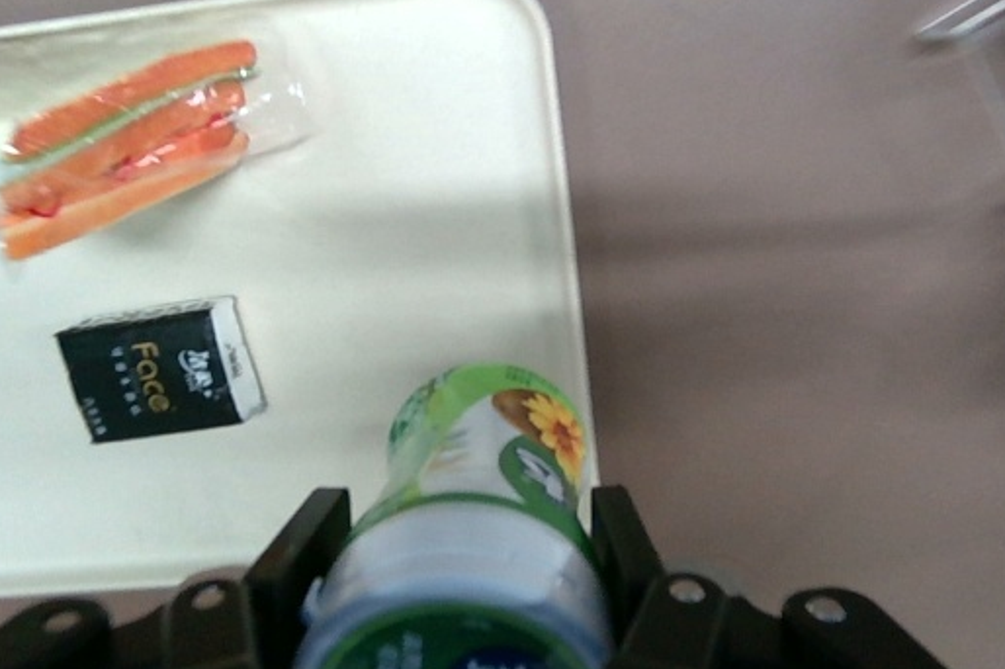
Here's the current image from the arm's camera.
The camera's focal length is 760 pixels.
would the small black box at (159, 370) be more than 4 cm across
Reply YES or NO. YES.
